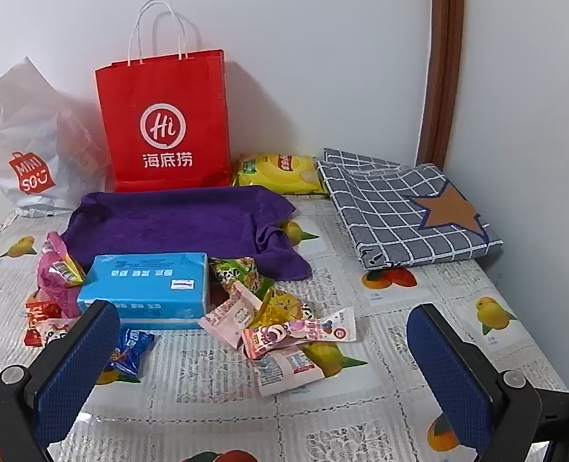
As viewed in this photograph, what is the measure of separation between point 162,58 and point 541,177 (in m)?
0.66

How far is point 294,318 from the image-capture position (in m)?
0.37

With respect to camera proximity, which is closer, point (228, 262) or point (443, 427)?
point (443, 427)

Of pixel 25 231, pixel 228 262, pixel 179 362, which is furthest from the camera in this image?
pixel 25 231

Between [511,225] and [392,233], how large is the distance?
23.3 centimetres

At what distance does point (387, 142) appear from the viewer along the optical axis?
751 millimetres

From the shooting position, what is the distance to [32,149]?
47.3 cm

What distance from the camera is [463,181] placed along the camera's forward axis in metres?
0.66

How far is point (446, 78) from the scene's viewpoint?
0.62 meters

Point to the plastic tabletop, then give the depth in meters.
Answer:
(125,419), 0.273 meters

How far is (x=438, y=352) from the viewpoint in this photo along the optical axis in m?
0.09

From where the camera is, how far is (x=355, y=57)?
62.5cm

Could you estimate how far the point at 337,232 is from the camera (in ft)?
1.83

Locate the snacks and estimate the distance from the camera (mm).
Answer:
(285, 337), 344 mm

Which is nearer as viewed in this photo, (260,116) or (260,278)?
(260,278)

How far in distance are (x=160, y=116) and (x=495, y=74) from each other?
0.61 metres

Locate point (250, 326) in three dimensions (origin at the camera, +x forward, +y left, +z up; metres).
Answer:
(0.372, 0.037, -0.109)

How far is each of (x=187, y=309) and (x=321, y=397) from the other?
0.565 feet

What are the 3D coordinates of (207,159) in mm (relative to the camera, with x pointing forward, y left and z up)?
(587, 138, 127)
